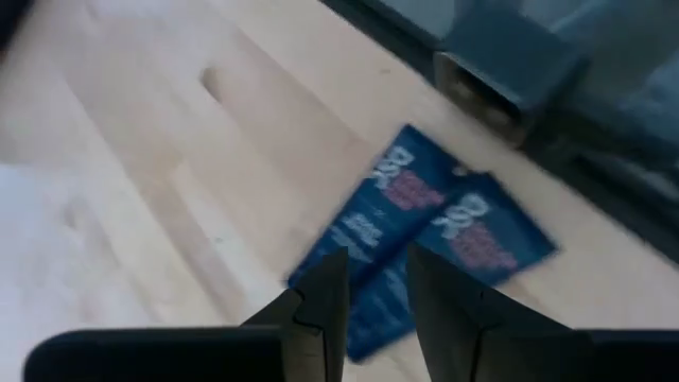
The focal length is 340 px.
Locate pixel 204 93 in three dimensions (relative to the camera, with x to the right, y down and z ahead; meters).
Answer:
(-0.094, -0.068, 0.233)

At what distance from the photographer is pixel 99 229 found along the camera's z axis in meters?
0.261

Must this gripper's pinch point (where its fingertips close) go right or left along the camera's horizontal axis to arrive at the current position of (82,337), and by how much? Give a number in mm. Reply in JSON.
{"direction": "left", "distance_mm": 38}

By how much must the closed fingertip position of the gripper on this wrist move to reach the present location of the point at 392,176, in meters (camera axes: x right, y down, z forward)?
(0.014, -0.028, 0.056)

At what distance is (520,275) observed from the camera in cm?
15.1

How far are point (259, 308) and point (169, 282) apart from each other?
0.073 m

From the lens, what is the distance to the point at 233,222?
21.3cm

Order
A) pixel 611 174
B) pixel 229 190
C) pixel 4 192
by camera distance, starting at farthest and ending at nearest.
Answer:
pixel 4 192 → pixel 229 190 → pixel 611 174

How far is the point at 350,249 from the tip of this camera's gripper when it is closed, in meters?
0.059

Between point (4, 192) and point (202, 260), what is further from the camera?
point (4, 192)

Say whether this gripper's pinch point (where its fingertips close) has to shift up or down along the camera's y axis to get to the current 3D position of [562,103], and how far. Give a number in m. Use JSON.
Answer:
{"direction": "up", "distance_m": 0.051}

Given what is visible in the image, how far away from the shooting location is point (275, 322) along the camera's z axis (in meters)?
0.060

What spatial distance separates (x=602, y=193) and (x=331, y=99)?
0.138m

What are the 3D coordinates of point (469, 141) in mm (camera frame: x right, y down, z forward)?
(61, -25, 165)

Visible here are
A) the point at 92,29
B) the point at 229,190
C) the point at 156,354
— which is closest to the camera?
the point at 156,354

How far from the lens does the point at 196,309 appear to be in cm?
21.7

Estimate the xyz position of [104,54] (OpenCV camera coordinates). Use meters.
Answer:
(-0.196, -0.115, 0.280)

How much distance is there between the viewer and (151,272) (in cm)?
23.6

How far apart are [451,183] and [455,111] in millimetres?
38

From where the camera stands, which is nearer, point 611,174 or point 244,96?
point 611,174

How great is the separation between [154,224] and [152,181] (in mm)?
30

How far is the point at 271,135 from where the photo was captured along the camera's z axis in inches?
8.22

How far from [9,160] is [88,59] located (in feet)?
0.429

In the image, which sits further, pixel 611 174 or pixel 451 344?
pixel 611 174

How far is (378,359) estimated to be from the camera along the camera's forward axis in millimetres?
171

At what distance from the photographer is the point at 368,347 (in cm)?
16.2

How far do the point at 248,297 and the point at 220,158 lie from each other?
0.090 m
